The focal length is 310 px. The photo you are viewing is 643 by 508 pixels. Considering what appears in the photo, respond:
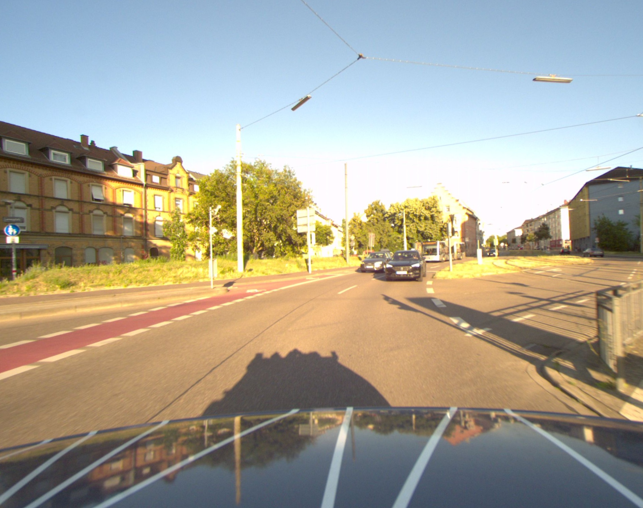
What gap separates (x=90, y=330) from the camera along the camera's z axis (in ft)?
24.7

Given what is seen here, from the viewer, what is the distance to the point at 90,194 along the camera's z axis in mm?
35520

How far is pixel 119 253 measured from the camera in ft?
124

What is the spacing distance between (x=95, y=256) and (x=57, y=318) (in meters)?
32.2

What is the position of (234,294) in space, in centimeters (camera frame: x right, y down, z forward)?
(-339, 165, 1279)

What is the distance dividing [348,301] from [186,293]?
6.35 metres

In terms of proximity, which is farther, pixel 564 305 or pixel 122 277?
pixel 122 277

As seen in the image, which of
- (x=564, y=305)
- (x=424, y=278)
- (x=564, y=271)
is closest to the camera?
(x=564, y=305)

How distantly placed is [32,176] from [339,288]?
34.0 meters

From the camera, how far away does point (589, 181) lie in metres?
61.0

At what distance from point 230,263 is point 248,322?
14.4 m

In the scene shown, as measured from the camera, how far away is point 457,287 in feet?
42.4

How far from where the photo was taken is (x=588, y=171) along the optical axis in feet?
74.2

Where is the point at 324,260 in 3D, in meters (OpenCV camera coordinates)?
(0.52, 0.63, 31.00)

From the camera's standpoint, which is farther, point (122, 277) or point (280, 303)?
point (122, 277)

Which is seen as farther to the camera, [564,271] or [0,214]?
[0,214]

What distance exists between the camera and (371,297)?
11060 mm

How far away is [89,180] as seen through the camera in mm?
35492

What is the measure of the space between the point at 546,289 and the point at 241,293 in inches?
493

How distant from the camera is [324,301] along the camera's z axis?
424 inches

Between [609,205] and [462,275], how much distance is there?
69.3 metres

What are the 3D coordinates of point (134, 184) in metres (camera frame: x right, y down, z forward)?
(-22.11, -8.30, 39.43)

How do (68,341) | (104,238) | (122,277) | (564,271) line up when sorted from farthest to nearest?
(104,238)
(564,271)
(122,277)
(68,341)
